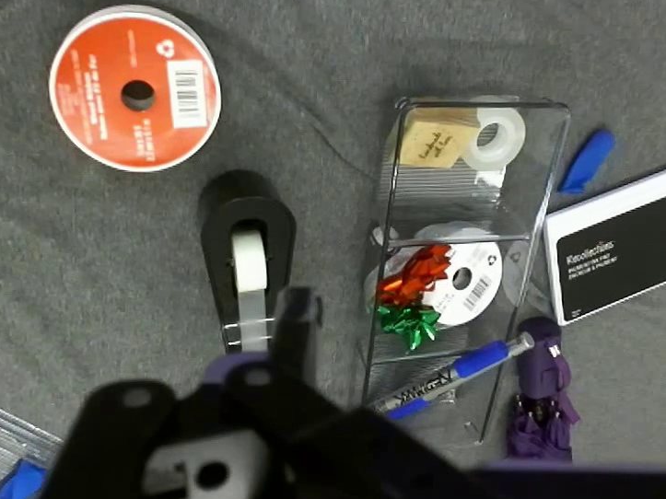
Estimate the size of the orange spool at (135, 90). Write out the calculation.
Real span ≈ 10.2 cm
Edge pixels: (88, 155), (183, 24)
Apparent span = √((183 - 88)² + (155 - 24)²) = 162 px
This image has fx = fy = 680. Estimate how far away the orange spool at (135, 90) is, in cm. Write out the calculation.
Depth = focal length · real span / apparent span = 680 · 10.2 / 162 = 42.8 cm
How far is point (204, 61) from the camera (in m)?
0.42
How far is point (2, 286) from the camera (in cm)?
48.3
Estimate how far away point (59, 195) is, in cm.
46.1
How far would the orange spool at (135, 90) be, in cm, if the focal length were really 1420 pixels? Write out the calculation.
Depth = focal length · real span / apparent span = 1420 · 10.2 / 162 = 89.4 cm
